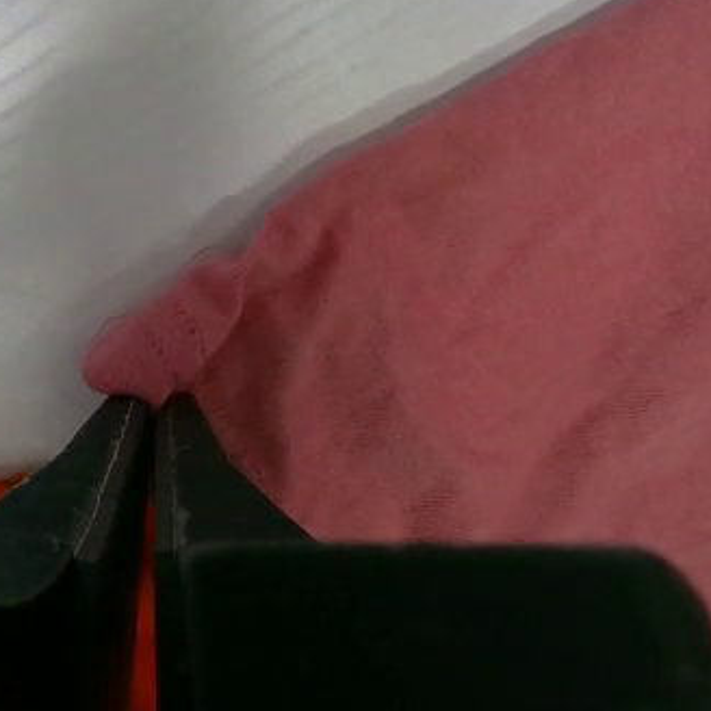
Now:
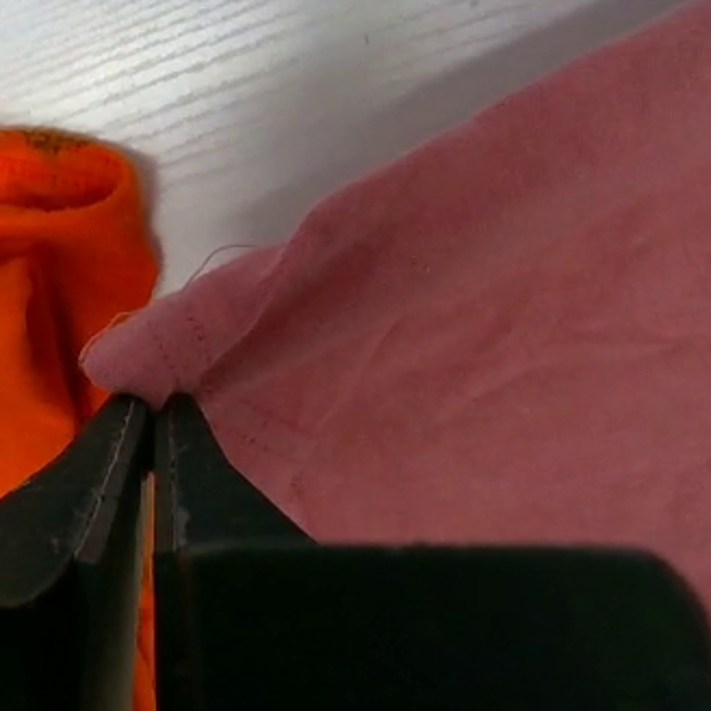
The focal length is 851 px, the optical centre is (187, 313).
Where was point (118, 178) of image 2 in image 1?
hidden
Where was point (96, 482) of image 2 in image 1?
on the gripper
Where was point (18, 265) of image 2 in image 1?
hidden
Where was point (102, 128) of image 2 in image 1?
hidden
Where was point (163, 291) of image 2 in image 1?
hidden
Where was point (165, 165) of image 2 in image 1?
hidden
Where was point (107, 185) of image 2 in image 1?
hidden
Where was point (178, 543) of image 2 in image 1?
on the gripper
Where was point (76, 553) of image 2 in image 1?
on the gripper
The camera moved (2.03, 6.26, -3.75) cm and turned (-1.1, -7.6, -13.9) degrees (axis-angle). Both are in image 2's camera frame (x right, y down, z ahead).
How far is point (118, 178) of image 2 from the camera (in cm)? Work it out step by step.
Match in image 1: hidden, so can't triangulate
Depth ≈ 19.0 cm
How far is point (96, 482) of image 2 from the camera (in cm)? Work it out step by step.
Match in image 1: it moves with the camera, so can't triangulate
Depth ≈ 10.0 cm
